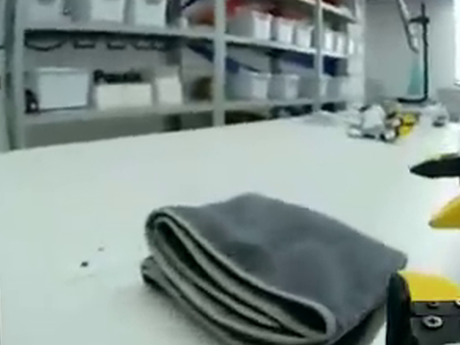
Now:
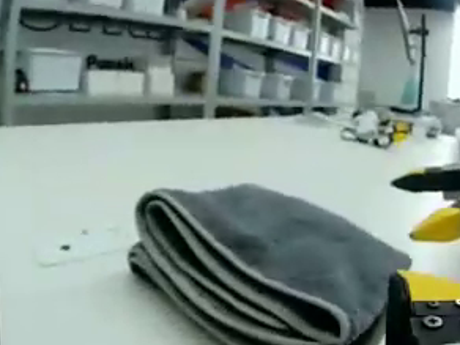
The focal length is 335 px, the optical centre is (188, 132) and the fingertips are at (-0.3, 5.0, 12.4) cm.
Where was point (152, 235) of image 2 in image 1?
[160, 249]
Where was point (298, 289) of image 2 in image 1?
[289, 291]
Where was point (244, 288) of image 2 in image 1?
[243, 292]
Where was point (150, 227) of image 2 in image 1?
[159, 242]
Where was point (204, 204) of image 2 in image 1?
[205, 216]
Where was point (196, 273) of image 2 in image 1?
[200, 281]
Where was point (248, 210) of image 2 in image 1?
[248, 219]
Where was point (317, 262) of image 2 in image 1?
[309, 264]
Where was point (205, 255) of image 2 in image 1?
[208, 265]
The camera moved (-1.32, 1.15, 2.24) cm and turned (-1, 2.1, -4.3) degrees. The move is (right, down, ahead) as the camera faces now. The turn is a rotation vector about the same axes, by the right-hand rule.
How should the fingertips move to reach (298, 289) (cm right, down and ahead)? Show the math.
Same point in image 1: (289, 291)
Lens distortion: significant, but it mostly cancels in the depth
With the camera's turn undone = (289, 291) rotated by (1, -2.1, 4.3) degrees = (263, 289)
Parallax in x = 263 - 298 = -35 px
Pixels from centre = 263 - 188 = 75 px
Depth = (focal length · move right - pixels from centre · move ahead) / parallax = (335 · (-1.32) - 75 · 2.24) / (-35) = (-442.2 - 168) / (-35) = -610.2 / (-35) = 17.4 cm
Right of the camera ≈ 6.5 cm
Down from the camera ≈ 9.2 cm
Offset = (right, down, depth) - fingertips = (6.5, 9.2, 17.4) - (-0.3, 5.0, 12.4) = (6.8, 4.2, 5.0) cm
Between the fingers? no
